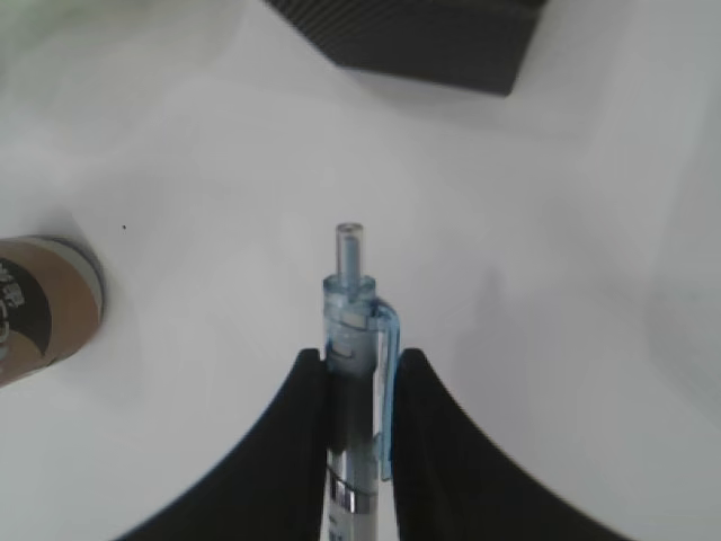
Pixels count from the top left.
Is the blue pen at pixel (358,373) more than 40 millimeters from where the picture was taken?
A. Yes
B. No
A
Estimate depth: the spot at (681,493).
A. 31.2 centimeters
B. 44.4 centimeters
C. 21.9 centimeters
C
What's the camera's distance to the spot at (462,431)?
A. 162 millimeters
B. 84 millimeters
B
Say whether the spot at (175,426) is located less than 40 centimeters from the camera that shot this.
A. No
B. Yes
B
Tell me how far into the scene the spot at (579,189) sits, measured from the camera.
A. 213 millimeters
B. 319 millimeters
A
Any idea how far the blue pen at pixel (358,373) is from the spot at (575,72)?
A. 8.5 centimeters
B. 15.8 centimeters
B
